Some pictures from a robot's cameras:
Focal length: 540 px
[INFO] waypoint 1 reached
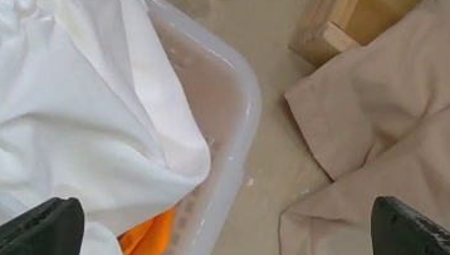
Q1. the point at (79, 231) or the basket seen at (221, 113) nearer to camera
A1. point at (79, 231)

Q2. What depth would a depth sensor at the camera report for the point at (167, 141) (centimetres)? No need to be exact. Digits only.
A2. 29

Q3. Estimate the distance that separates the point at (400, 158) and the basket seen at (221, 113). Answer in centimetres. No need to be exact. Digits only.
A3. 17

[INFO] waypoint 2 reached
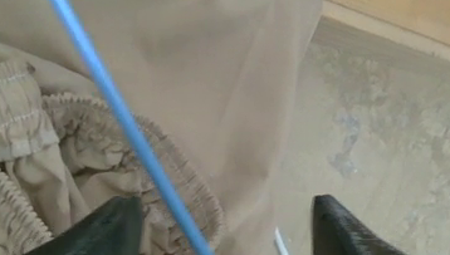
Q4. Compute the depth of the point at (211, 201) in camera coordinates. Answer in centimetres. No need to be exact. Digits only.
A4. 30

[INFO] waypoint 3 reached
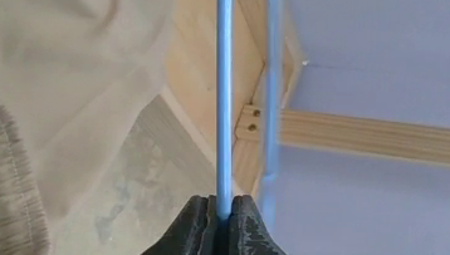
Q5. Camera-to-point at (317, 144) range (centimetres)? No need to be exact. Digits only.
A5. 69

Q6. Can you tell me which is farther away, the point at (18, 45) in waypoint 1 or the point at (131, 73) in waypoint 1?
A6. point at (131, 73) in waypoint 1

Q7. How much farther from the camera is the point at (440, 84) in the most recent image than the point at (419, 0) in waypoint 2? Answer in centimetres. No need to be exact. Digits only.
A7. 37

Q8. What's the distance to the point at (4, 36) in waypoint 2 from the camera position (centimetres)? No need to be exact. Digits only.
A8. 31

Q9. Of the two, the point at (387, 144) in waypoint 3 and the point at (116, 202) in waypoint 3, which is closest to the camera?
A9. point at (116, 202) in waypoint 3

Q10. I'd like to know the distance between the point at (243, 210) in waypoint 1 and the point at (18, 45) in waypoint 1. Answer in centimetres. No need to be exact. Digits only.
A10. 29

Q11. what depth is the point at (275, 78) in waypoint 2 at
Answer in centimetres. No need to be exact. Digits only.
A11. 37

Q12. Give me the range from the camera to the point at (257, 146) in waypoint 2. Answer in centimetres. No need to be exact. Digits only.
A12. 38

